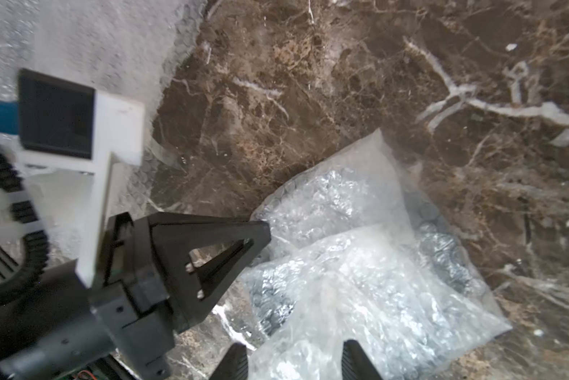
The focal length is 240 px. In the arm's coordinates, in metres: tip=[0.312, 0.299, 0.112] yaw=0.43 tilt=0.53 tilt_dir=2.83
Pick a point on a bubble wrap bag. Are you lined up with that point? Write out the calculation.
Bubble wrap bag: at (363, 271)
Spot straight below the gripper: (339, 283)
Offset right in the picture: about 0.015 m
Offset up in the picture: about 0.009 m
Picture right, in the arm's axes = (cos(yaw), sin(yaw)) = (cos(0.43), sin(0.43)) = (0.909, 0.417)
Picture up, in the arm's axes = (-sin(yaw), cos(yaw)) = (-0.417, 0.909)
Move = offset right * picture right + offset up * picture up = 0.015 * (0.909, 0.417) + 0.009 * (-0.417, 0.909) = (0.010, 0.014) m
Goal = tip + move = (0.312, 0.299) + (0.010, 0.014) = (0.322, 0.313) m
Length of the move = sqrt(0.010^2 + 0.014^2) = 0.017 m
Lined up (within 0.02 m)? 0.017 < 0.02, so yes
